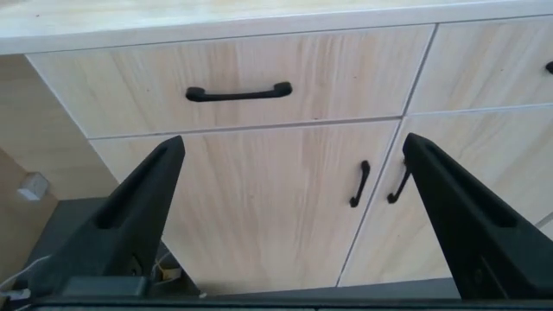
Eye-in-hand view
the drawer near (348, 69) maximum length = 46.2 cm
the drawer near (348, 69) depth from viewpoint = 36.5 cm
